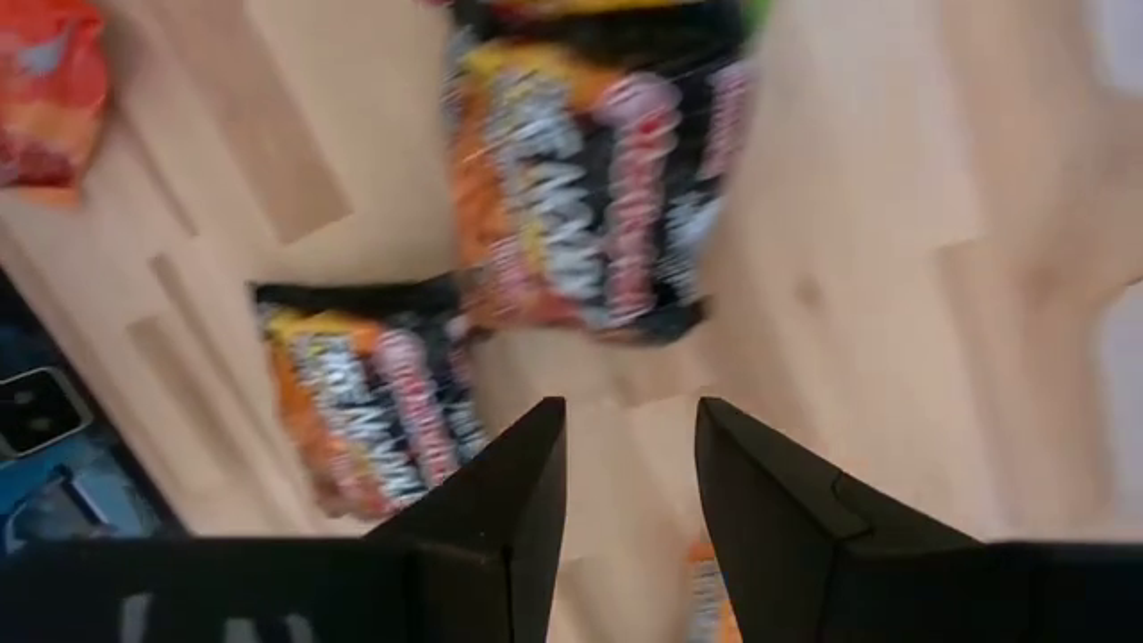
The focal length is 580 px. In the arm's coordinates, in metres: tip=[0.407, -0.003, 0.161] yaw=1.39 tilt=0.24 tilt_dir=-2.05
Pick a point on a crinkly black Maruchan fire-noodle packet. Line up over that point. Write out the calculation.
Crinkly black Maruchan fire-noodle packet: at (367, 342)
Spot straight below the gripper: (675, 287)
Gap right in the picture ≈ -0.140 m
Gap up in the picture ≈ -0.036 m
Picture right, in the arm's axes = (cos(yaw), sin(yaw)) = (cos(1.39), sin(1.39)) = (0.180, 0.984)
Picture up, in the arm's axes = (-sin(yaw), cos(yaw)) = (-0.984, 0.180)
Move = gap right · picture right + gap up · picture up = -0.140 · (0.180, 0.984) + (-0.036) · (-0.984, 0.180) = (0.010, -0.144) m
Target = tip + move = (0.407, -0.003) + (0.010, -0.144) = (0.417, -0.147) m
Distance to move = √(0.010² + (-0.144)²) = 0.144 m
Lined up to begin with (within 0.02 m)? 0.144 ≥ 0.02, so no
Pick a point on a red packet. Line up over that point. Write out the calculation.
Red packet: at (54, 65)
Spot straight below the gripper: (675, 287)
Gap right in the picture ≈ -0.281 m
Gap up in the picture ≈ 0.087 m
Picture right, in the arm's axes = (cos(yaw), sin(yaw)) = (cos(1.39), sin(1.39)) = (0.180, 0.984)
Picture up, in the arm's axes = (-sin(yaw), cos(yaw)) = (-0.984, 0.180)
Move = gap right · picture right + gap up · picture up = -0.281 · (0.180, 0.984) + 0.087 · (-0.984, 0.180) = (-0.136, -0.261) m
Target = tip + move = (0.407, -0.003) + (-0.136, -0.261) = (0.271, -0.264) m
Distance to move = √((-0.136)² + (-0.261)²) = 0.294 m
Lined up to begin with (within 0.02 m)? 0.294 ≥ 0.02, so no
